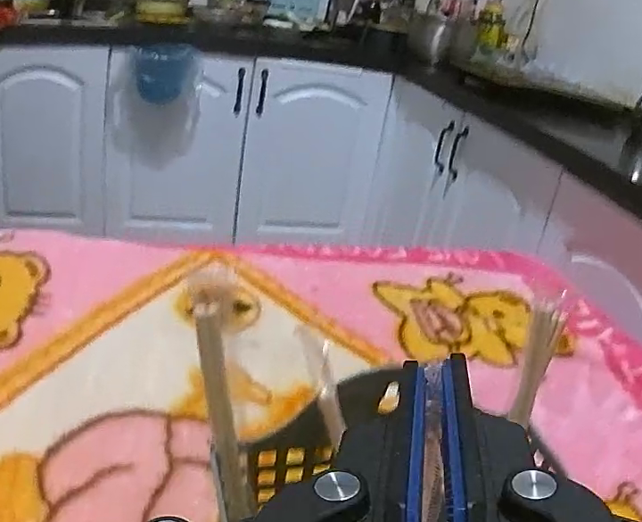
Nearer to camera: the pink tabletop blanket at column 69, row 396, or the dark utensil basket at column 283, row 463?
The dark utensil basket.
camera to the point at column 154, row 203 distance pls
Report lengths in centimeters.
~158.6 cm.
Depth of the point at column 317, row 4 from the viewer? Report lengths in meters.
~1.864 m.
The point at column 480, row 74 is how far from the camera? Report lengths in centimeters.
~119.0 cm.
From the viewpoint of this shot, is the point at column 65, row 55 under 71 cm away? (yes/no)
No.
